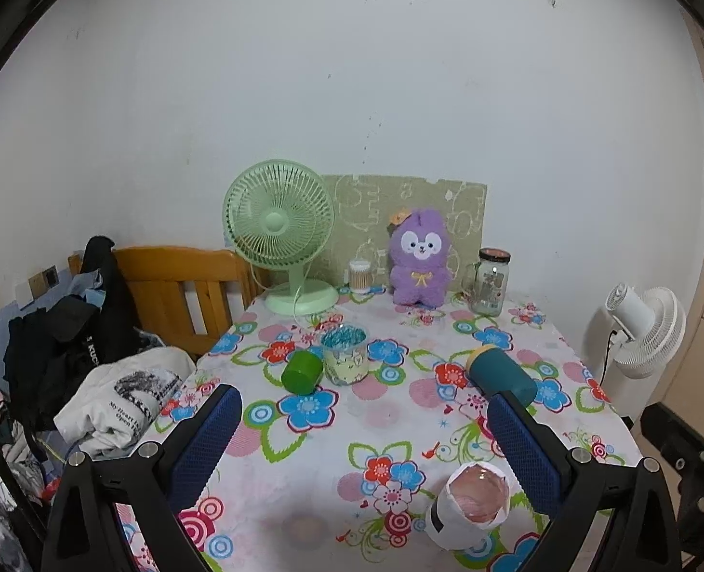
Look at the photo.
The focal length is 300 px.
Input: Which is closest to the camera between the small green cup at (302, 372) and the purple plush at (419, 258)? Format: JSON
Output: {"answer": "small green cup"}
Input: Does the cotton swab pot at (360, 275) or the teal cup at (501, 373) sit farther from the camera? Format: JSON
Output: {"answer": "cotton swab pot"}
Input: The green fan at (283, 235): less than 30 cm from camera? Format: JSON
Output: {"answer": false}
Input: From where the camera is, is the spot at (410, 308) the more distant one compared to the flowered tablecloth at (311, 447)? Format: JSON
Output: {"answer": true}
Input: How far into the scene is the spot at (385, 99), counting from the camera, in centimeters? Format: JSON
Output: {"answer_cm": 59.8}
Input: i need the depth for the spot at (558, 382)
Report lengths in centimeters. Format: JSON
Output: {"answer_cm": 38.8}
Input: What's the depth of the spot at (577, 264) in this frame, in centimeters? Format: JSON
Output: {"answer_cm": 67.5}
